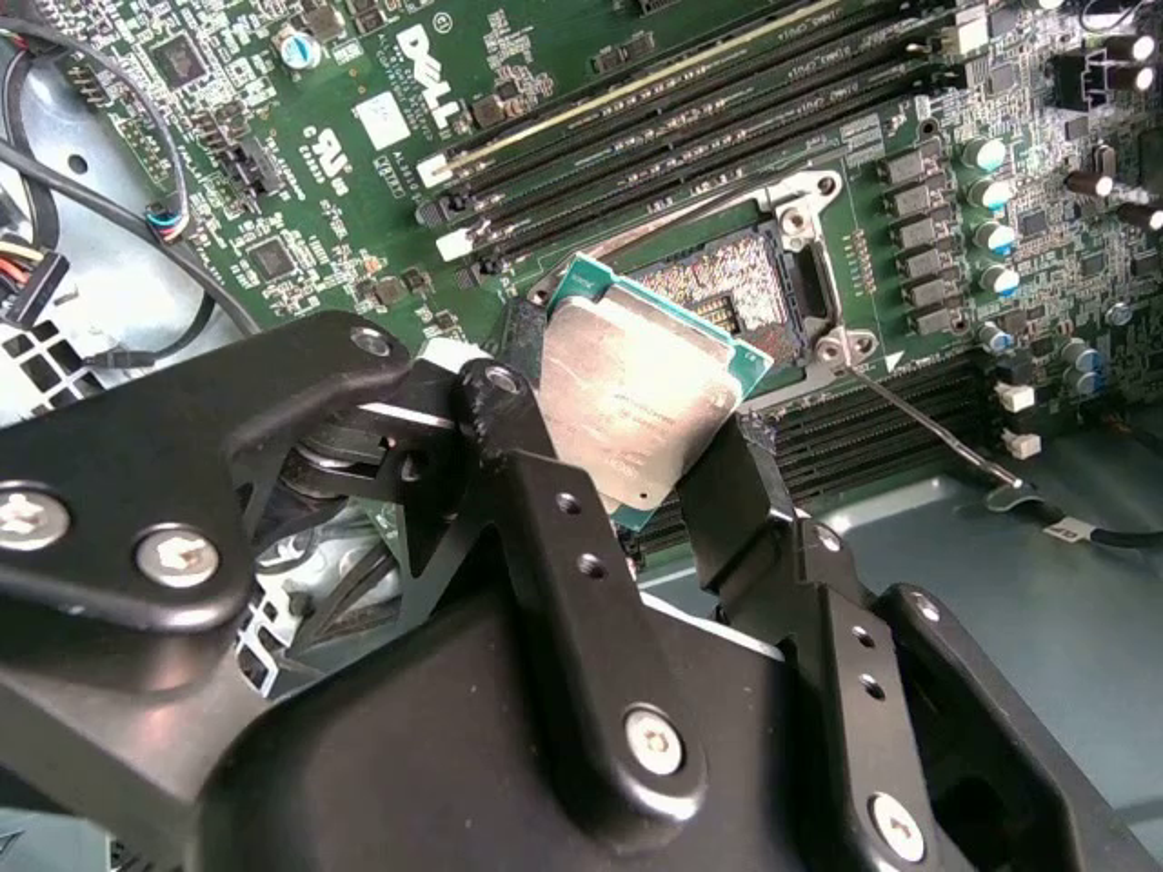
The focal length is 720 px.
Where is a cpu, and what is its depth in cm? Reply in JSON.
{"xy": [638, 402], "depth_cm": 14.3}
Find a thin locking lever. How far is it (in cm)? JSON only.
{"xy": [931, 426], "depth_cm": 21.5}
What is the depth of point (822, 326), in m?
0.237
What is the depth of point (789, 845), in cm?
6.9
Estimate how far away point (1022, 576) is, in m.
0.224
